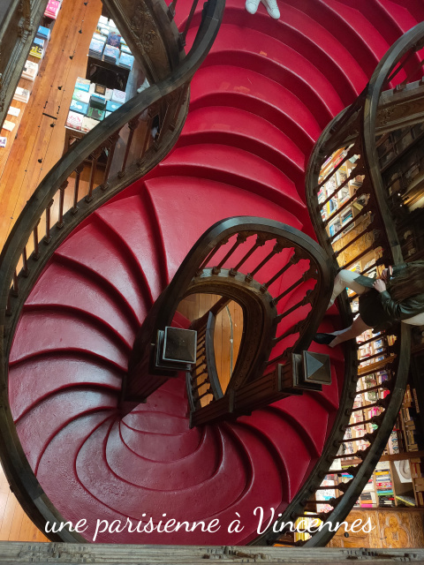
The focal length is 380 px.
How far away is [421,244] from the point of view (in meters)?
4.66

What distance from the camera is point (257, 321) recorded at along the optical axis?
3279 millimetres

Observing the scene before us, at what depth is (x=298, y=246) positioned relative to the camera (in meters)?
2.21

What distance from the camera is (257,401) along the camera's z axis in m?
2.66

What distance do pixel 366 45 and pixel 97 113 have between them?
8.99 ft

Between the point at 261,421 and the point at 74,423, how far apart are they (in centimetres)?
156

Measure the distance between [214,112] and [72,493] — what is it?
10.6 ft

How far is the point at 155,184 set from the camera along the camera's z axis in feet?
10.7

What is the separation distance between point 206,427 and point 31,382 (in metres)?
1.72

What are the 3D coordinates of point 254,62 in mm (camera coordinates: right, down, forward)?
(385, -1981, 3443)

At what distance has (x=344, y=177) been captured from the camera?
6.27m

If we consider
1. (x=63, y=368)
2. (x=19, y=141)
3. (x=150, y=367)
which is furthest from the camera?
(x=19, y=141)

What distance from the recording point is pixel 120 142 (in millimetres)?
3609

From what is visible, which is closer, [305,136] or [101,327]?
[101,327]

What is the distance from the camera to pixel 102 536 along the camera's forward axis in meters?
2.50

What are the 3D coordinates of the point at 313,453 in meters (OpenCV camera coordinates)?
(0.88, 1.49, 3.34)

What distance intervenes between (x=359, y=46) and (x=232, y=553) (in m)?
4.23

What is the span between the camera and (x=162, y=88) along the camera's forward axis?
2.35 metres

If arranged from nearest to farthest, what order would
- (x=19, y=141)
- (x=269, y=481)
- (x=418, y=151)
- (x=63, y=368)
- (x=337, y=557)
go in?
(x=337, y=557), (x=63, y=368), (x=269, y=481), (x=19, y=141), (x=418, y=151)

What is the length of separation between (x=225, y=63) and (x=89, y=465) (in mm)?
3527

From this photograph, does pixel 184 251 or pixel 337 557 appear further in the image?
pixel 184 251

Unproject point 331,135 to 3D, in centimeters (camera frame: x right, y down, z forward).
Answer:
(99, -121, 316)

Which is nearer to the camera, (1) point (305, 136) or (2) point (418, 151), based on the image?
(1) point (305, 136)
